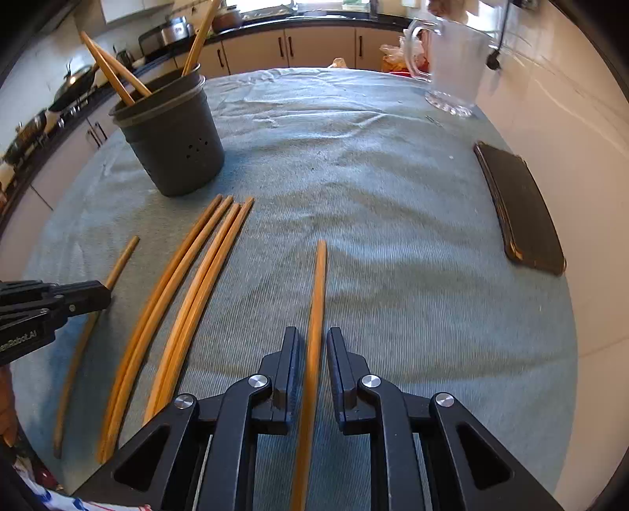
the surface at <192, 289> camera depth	138 mm.
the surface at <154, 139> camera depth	130 mm.
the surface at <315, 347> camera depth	120 mm.
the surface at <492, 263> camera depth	141 mm.
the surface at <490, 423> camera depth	92 mm.
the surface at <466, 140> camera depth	212 mm.
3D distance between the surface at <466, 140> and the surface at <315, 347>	284 mm.
